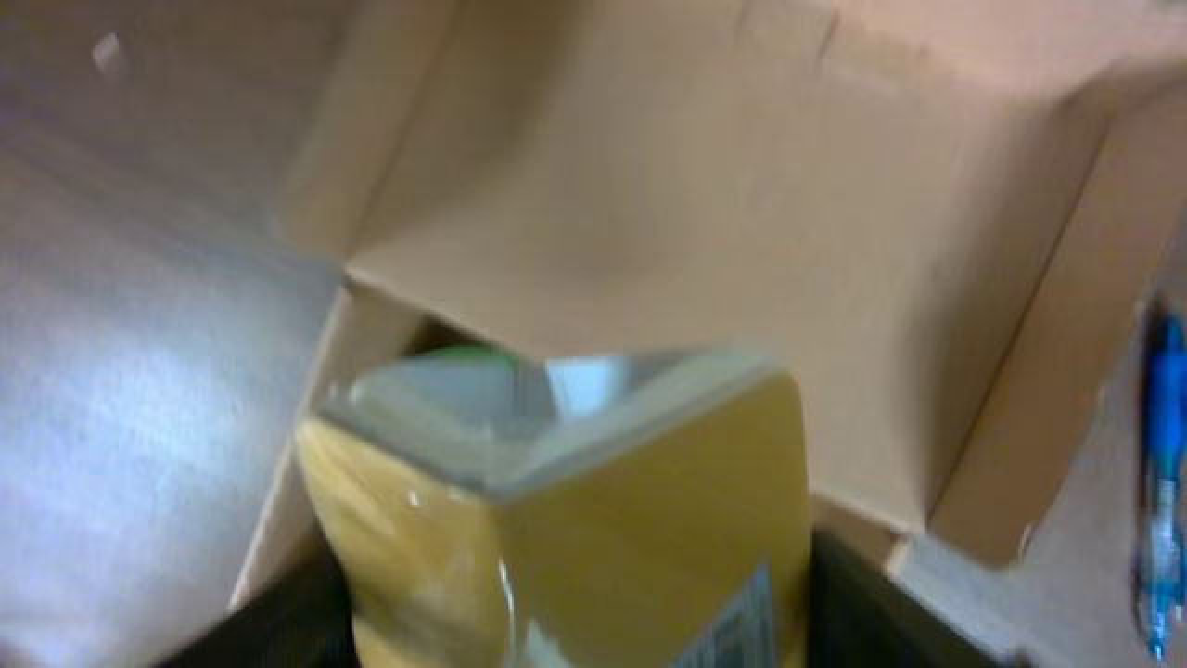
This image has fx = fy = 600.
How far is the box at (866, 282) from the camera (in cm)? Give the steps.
Real span ~ 22.2 cm
Edges: (347, 282), (1148, 282)
Span in the image = 1148 - 347 = 801 px
Depth = focal length * real span / span in the image = 600 * 22.2 / 801 = 16.6 cm
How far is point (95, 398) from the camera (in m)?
0.336
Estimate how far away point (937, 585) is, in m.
0.270
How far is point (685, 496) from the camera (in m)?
0.073
